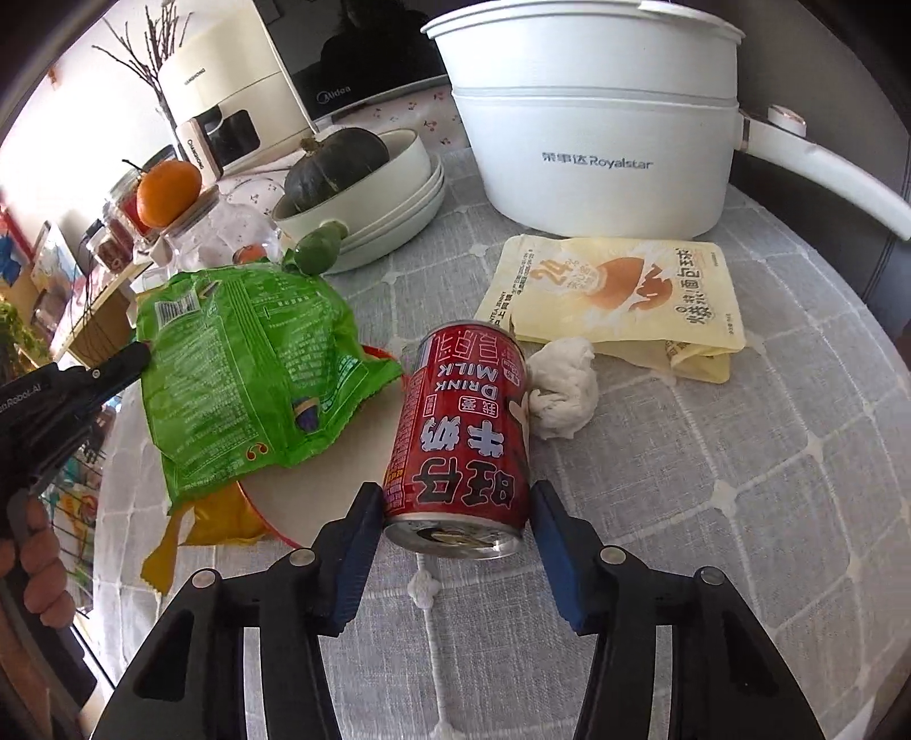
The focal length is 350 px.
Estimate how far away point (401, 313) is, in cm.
22.5
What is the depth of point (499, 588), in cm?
13.2
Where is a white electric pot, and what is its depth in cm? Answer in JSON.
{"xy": [598, 131], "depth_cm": 13.1}
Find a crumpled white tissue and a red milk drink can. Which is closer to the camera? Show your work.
Crumpled white tissue: at (561, 393), depth ≈ 14.2 cm
Red milk drink can: at (464, 433), depth ≈ 10.8 cm
Compare the depths: 10.8 < 14.2
Answer: red milk drink can
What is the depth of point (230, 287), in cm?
16.2
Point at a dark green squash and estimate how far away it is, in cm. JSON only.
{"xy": [336, 163], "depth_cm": 21.4}
